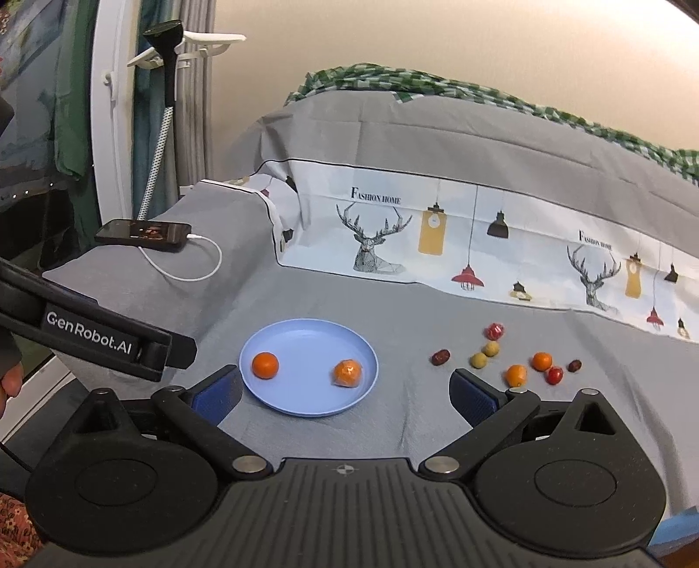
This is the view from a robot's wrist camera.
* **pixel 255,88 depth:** 96 centimeters
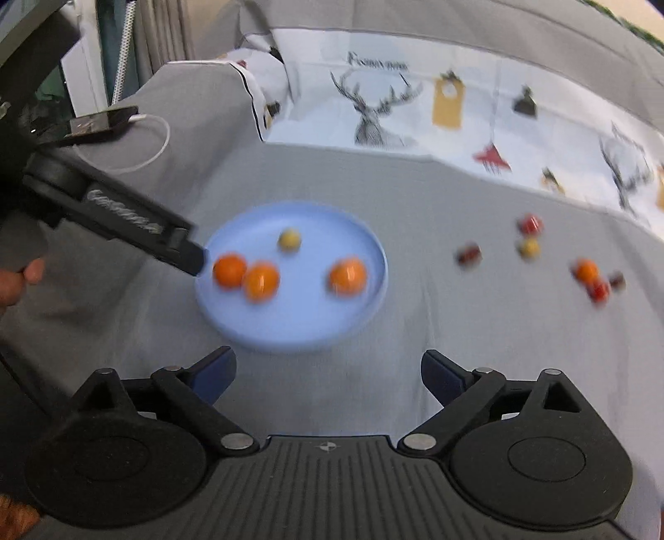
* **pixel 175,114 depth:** 35 centimeters
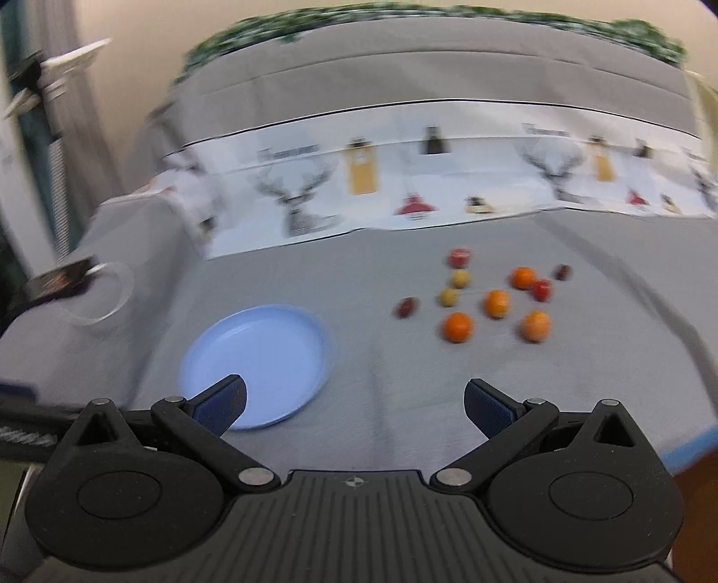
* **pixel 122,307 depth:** 39 centimeters
